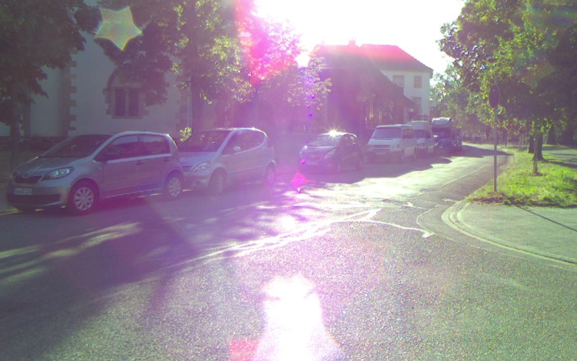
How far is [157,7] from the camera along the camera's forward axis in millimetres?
19926

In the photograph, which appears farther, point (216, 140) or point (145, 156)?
point (216, 140)

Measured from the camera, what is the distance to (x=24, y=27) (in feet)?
41.1

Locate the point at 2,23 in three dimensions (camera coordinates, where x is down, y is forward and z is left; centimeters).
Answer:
(-336, 1177, 638)

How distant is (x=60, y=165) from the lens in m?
9.38

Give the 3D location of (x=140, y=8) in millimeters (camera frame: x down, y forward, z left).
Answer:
(-5777, 18255, 5193)

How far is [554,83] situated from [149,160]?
1569 centimetres

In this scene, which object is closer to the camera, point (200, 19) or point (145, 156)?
point (145, 156)

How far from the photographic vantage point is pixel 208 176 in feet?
40.9

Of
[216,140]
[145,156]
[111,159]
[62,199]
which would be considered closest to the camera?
[62,199]

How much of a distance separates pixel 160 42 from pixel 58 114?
35.1 ft

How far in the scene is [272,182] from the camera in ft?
48.6

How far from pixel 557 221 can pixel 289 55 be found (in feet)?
61.4

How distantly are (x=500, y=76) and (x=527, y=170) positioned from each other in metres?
3.61

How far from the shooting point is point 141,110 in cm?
2753

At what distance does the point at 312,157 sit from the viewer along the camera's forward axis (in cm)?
1930

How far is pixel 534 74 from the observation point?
1927 cm

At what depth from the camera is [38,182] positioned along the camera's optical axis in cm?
922

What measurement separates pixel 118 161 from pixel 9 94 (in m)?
5.56

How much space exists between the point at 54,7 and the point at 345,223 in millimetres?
9815

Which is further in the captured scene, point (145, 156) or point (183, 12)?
point (183, 12)

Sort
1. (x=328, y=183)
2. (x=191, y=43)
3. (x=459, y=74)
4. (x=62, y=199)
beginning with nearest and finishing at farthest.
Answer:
(x=62, y=199) → (x=328, y=183) → (x=191, y=43) → (x=459, y=74)

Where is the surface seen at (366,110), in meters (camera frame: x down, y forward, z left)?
(-5.10, 39.40, -5.89)
